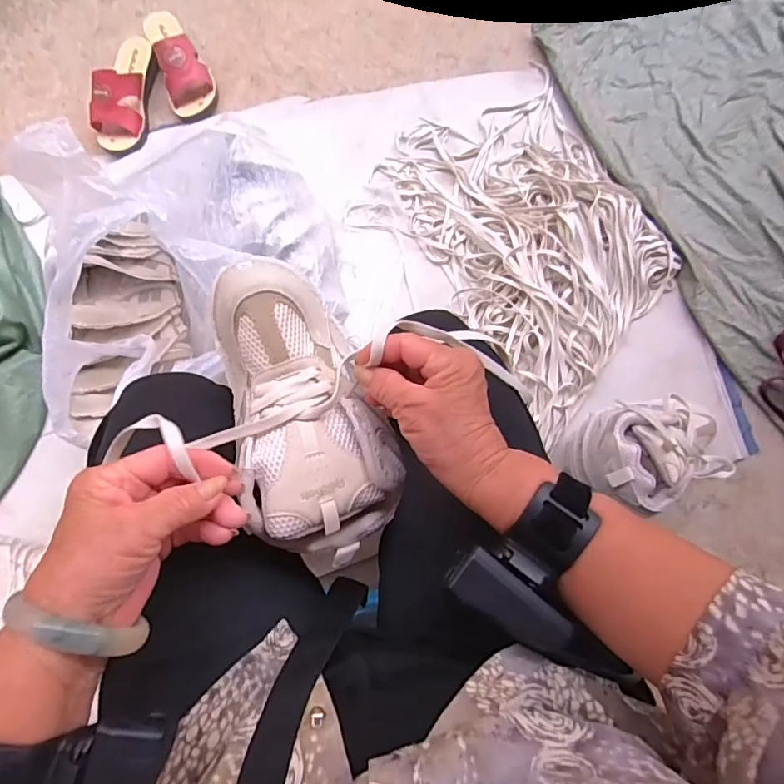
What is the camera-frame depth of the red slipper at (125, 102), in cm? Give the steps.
Edge pixels: (129, 37), (120, 154)
Real span across the line of sight ≈ 20.7 cm
Span in the image = sqrt((129 - 120)^2 + (154 - 37)^2) = 117 px
Focal length ≈ 500 px
Depth = focal length * real span / span in the image = 500 * 20.7 / 117 = 88.5 cm
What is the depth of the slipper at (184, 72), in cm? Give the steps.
Edge pixels: (162, 10), (201, 117)
Real span across the line of sight ≈ 20.6 cm
Span in the image = sqrt((201 - 162)^2 + (117 - 10)^2) = 114 px
Depth = focal length * real span / span in the image = 500 * 20.6 / 114 = 90.4 cm
